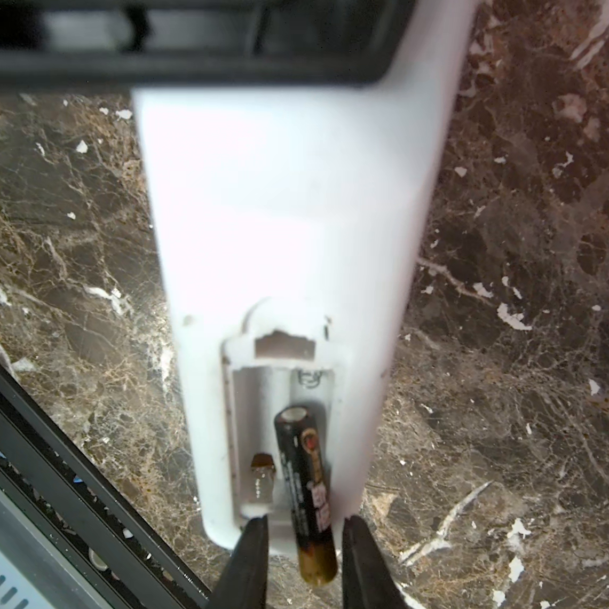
Operator: What's the planar correction from the current tool axis to the white remote control at <293, 222> (cm)? Roughly is fine.
Robot: Left: 0 cm, up: 8 cm.
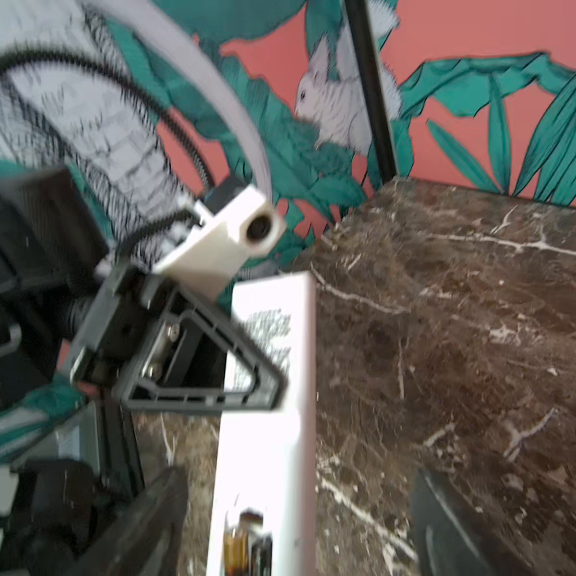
Operator: What's the planar correction from the current tool axis to the batteries at <244, 544> (cm)? Roughly is fine.
Robot: Left: 2 cm, down: 6 cm.
